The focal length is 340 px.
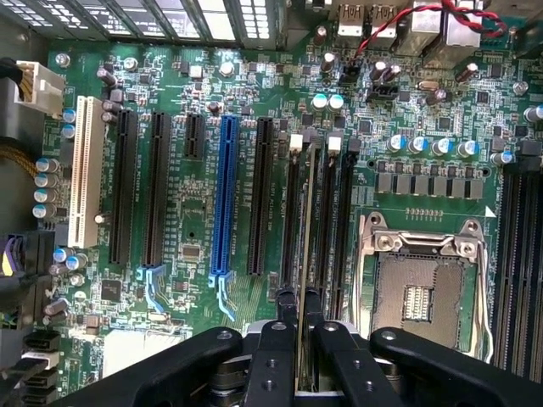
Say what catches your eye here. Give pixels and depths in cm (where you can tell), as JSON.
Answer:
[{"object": "ram", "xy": [305, 246]}, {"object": "motherboard", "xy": [187, 246], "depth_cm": 19.9}, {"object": "open processor socket", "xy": [420, 292], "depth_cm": 19.3}]

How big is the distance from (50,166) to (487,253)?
26.2 centimetres

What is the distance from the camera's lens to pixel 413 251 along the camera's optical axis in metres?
0.19

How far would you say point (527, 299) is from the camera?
191mm

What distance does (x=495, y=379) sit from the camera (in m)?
0.08

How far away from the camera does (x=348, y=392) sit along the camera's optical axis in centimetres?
7.4

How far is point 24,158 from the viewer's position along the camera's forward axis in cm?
19.1

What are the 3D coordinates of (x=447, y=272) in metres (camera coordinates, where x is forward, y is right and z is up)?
(0.192, 0.102, -0.038)

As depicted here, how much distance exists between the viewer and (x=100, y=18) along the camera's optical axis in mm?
175

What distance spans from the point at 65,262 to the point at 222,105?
0.13 meters

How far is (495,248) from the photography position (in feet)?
0.63

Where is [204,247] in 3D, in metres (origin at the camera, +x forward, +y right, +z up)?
(0.199, -0.040, -0.024)

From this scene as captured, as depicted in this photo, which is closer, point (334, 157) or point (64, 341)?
point (334, 157)

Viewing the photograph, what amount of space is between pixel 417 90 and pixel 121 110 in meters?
0.17

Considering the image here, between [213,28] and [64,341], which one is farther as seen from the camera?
[64,341]

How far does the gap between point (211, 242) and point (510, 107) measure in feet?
0.63

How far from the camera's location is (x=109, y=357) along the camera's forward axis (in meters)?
0.19
